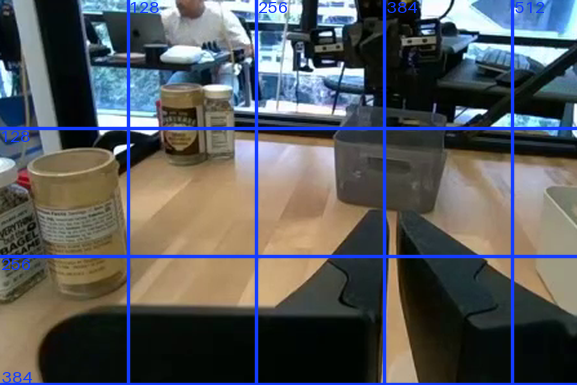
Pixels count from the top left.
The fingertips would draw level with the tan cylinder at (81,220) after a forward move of 7 inches.
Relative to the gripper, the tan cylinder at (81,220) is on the left.
